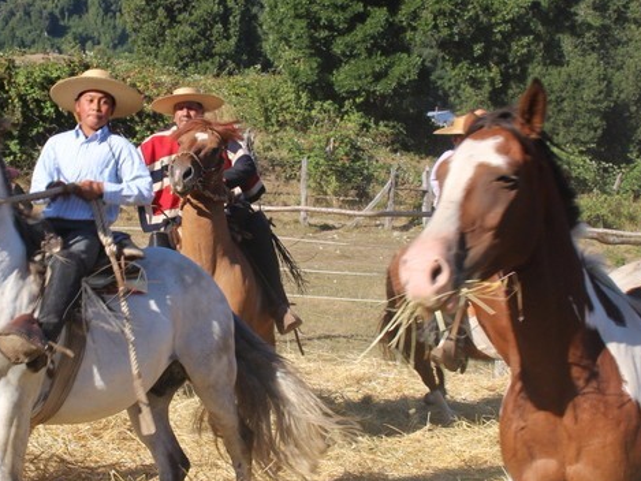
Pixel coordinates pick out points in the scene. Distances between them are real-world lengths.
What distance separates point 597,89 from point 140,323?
40.3 metres

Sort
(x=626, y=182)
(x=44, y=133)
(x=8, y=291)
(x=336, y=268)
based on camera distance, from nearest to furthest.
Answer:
(x=8, y=291)
(x=336, y=268)
(x=44, y=133)
(x=626, y=182)

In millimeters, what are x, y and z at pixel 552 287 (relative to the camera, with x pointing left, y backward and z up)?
(-745, -3731, -153)

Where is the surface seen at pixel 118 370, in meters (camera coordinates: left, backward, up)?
(1.02, -5.60, -0.66)

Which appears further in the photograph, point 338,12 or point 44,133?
point 338,12

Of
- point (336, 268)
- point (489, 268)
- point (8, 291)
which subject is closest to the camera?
point (489, 268)

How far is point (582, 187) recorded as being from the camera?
32.6 metres

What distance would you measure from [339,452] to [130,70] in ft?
79.1

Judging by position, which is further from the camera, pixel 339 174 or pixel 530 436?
pixel 339 174

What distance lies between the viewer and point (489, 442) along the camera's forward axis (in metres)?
7.80

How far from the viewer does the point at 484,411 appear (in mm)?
9005

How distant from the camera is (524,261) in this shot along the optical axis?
3.64m

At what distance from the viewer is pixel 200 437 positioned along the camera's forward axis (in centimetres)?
647

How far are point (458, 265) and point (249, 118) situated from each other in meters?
27.6

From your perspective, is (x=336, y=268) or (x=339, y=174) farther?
(x=339, y=174)

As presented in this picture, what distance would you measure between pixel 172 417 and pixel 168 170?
212 cm

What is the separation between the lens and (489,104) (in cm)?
3456

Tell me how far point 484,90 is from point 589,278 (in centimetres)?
3180

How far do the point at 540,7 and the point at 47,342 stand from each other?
34442 millimetres

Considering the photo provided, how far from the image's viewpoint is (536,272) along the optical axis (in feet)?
12.2

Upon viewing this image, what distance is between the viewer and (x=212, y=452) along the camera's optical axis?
280 inches

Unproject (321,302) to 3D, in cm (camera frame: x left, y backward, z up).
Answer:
(-1, -1487, -82)

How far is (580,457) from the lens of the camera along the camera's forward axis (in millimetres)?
3652
